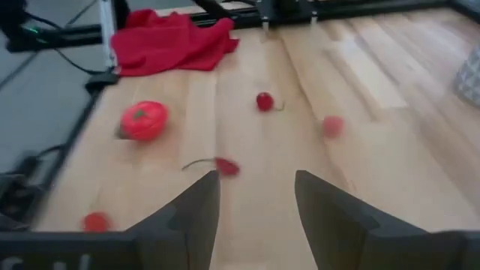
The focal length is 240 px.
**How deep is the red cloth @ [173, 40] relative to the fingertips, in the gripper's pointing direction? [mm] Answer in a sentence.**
To be level with the red cloth @ [173, 40], the gripper must still advance 390 millimetres.

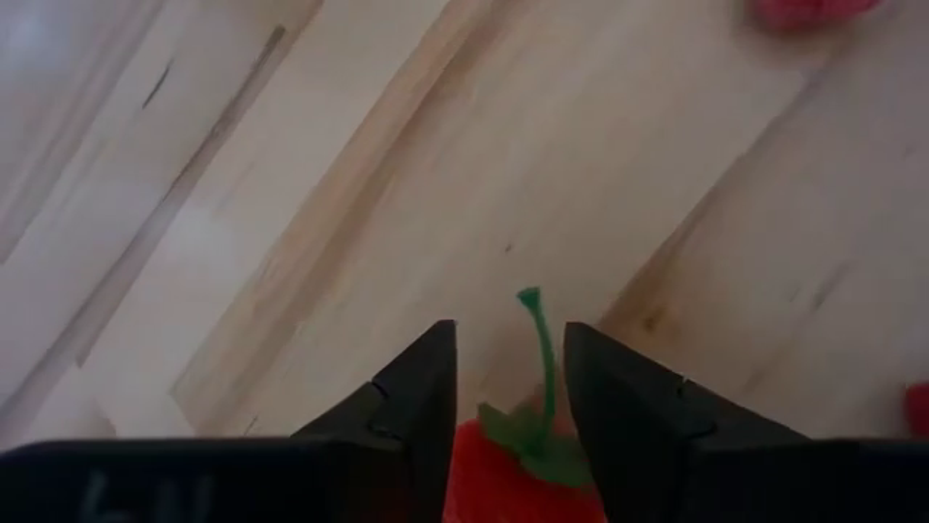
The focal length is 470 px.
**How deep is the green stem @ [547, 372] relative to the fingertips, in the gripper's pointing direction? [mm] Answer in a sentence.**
To be level with the green stem @ [547, 372], the gripper must still advance 9 millimetres.

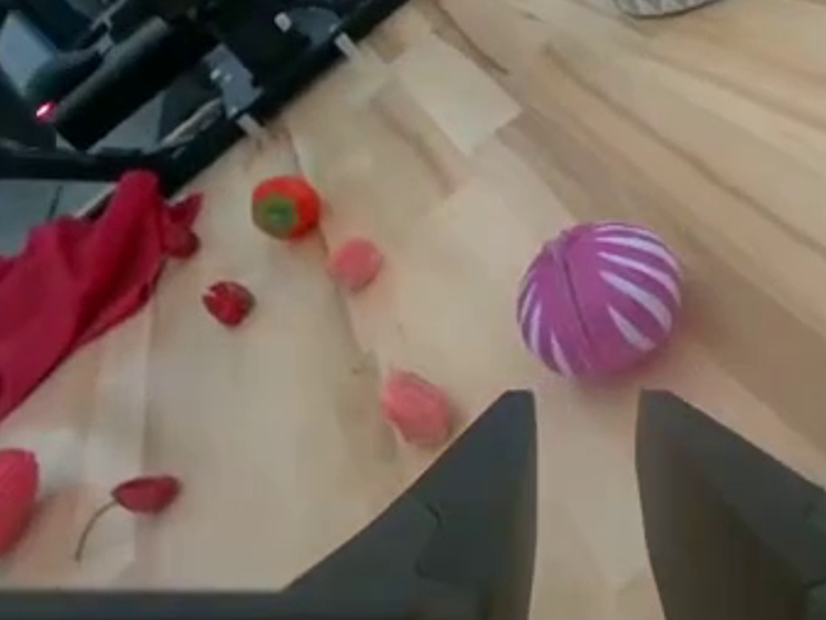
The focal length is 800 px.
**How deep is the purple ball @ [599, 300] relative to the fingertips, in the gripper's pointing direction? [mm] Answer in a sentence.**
To be level with the purple ball @ [599, 300], the gripper must still advance 131 millimetres.

